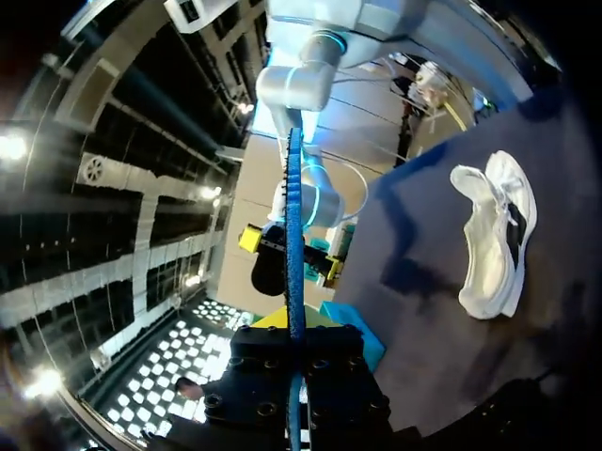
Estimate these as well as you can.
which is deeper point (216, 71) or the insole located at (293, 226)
Point (216, 71)
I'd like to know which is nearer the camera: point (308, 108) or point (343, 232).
Point (308, 108)
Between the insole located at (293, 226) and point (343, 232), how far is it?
2.02 meters
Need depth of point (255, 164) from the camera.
2.25 meters
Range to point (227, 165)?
6.49 meters
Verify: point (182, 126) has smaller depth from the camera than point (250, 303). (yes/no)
No
